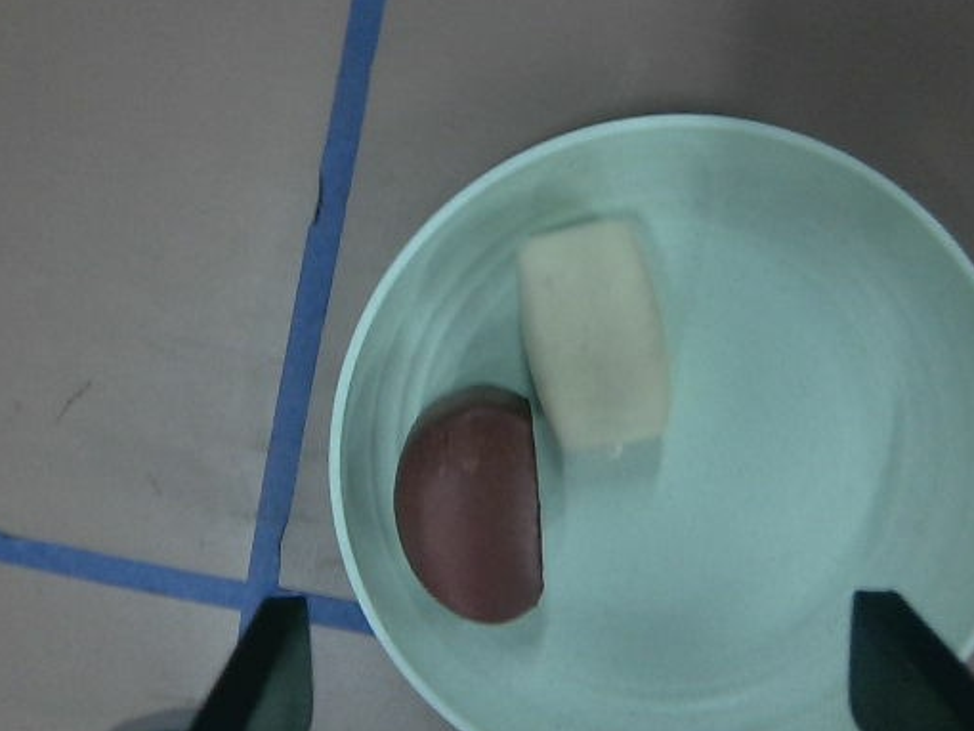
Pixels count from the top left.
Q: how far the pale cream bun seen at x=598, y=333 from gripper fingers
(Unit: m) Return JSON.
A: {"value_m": 0.111}
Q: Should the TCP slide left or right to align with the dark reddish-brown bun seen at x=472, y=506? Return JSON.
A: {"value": "left"}
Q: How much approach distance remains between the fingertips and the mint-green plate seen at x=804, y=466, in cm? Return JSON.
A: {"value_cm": 11.2}
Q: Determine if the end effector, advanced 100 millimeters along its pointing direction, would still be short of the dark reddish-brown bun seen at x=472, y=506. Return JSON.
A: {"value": false}
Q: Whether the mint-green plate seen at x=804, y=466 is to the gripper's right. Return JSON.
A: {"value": true}
